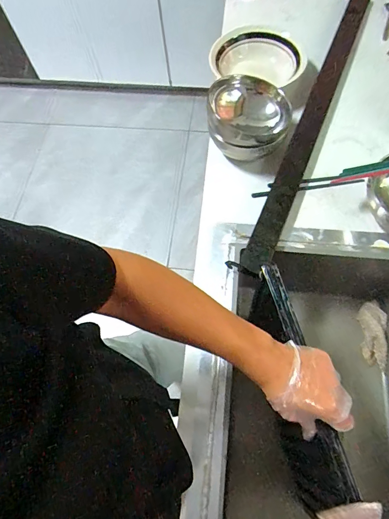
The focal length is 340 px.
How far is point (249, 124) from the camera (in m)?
0.672
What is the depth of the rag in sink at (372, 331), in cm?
78.3
